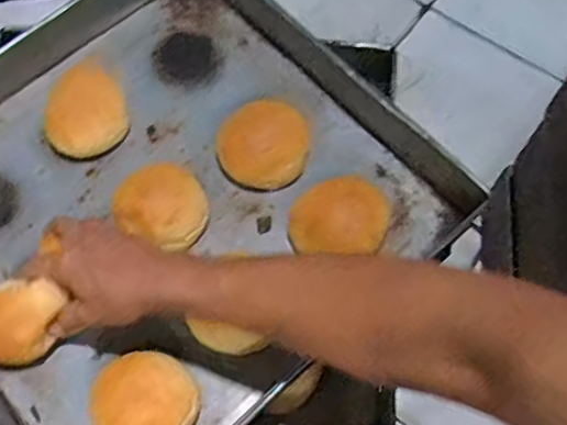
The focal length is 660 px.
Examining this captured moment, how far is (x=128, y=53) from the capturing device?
0.735 meters

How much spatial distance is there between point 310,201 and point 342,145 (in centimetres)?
10.0

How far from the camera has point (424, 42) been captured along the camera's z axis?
1.164m

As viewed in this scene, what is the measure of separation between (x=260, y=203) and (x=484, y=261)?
427 millimetres

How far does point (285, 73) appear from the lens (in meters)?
0.718

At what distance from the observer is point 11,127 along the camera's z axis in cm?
69.2

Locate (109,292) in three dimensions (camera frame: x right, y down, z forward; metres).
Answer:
(-0.137, 0.063, 0.507)

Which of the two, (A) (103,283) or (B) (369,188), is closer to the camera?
(A) (103,283)

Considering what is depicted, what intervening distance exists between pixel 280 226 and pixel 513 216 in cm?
34.8

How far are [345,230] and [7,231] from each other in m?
0.337

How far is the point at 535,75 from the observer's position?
3.434 feet

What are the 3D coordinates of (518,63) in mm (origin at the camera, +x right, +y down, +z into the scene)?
(369, -235, 1071)

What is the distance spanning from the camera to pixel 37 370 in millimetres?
584

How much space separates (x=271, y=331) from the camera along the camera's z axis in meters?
0.439

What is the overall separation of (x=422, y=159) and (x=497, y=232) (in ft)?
0.920

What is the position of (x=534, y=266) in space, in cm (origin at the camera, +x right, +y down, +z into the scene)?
(30.7, 6.7, 82.0)

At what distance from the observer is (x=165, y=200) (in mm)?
618

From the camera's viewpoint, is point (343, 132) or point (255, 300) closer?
point (255, 300)

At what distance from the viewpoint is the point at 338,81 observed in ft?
2.216

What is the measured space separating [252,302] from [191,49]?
40.0 cm

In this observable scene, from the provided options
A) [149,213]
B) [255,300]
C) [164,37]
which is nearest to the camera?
[255,300]

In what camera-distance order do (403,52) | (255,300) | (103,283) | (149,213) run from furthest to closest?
(403,52)
(149,213)
(103,283)
(255,300)

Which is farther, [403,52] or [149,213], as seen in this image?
[403,52]
